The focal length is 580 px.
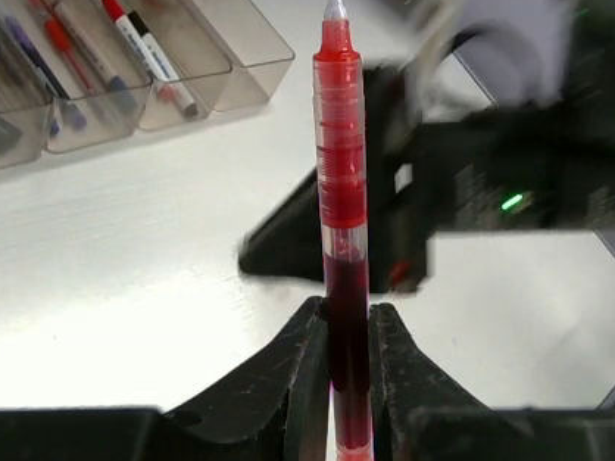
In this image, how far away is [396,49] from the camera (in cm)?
78.3

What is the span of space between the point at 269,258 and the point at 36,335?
176 millimetres

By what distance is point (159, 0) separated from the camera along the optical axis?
572 mm

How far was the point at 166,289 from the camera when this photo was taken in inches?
16.97

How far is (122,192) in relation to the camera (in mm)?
462

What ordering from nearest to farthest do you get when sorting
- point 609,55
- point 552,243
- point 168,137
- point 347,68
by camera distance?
point 347,68, point 609,55, point 168,137, point 552,243

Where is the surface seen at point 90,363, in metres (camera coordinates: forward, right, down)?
(0.377, -0.136, 0.084)

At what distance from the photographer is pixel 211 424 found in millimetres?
72

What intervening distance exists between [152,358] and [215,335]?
49 millimetres

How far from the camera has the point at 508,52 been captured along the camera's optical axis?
856 millimetres

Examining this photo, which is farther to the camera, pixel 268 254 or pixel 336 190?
pixel 268 254

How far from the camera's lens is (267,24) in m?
0.568

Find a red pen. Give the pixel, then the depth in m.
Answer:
[339, 153], 0.110 m

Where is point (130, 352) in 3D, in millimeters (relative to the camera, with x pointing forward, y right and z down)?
(392, -116, 81)

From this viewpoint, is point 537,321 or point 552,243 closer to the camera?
point 537,321

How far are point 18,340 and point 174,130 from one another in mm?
226

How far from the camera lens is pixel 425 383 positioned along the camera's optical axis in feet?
0.287

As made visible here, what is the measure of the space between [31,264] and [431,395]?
14.66 inches
